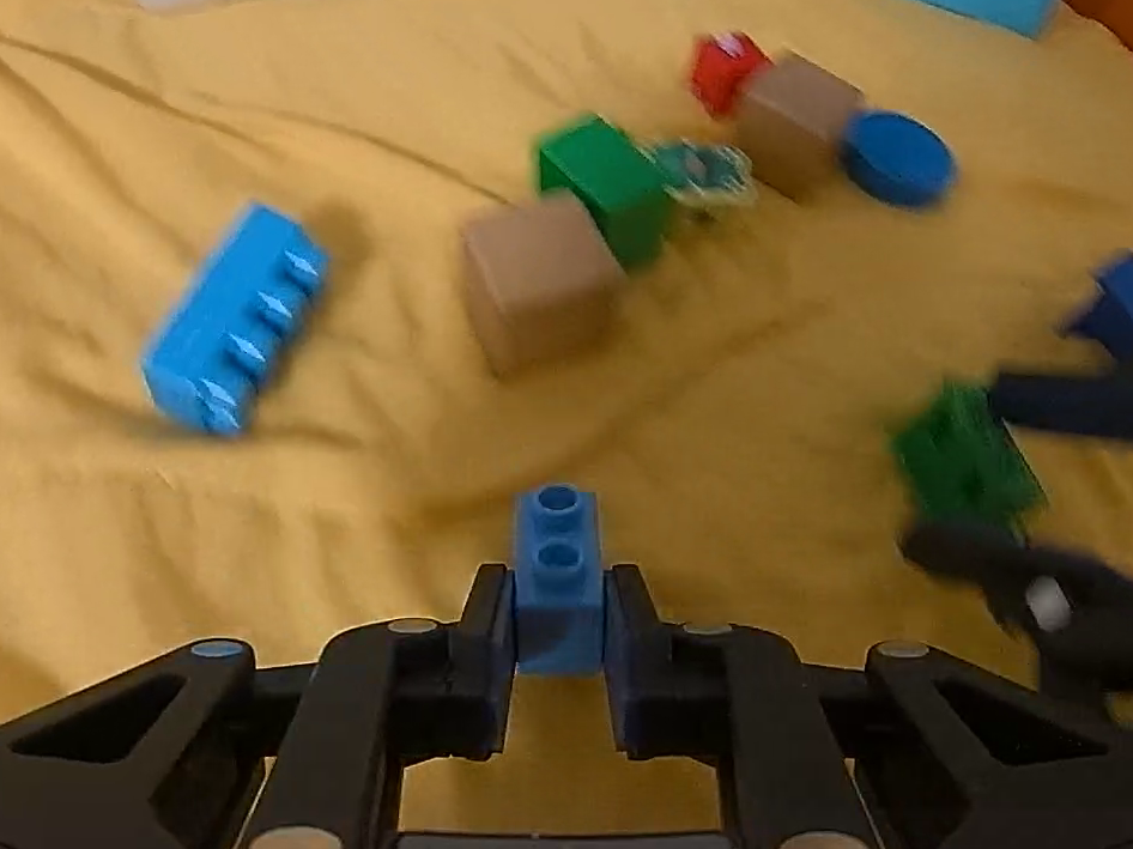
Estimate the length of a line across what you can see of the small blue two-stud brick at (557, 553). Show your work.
Real span ≈ 3.2 cm
Opposite edges: (556, 485), (561, 677)
Span in pixels = sqrt((561 - 556)^2 + (677 - 485)^2) = 192 px
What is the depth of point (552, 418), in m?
0.199
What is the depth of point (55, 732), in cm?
7.2
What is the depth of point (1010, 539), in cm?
14.9
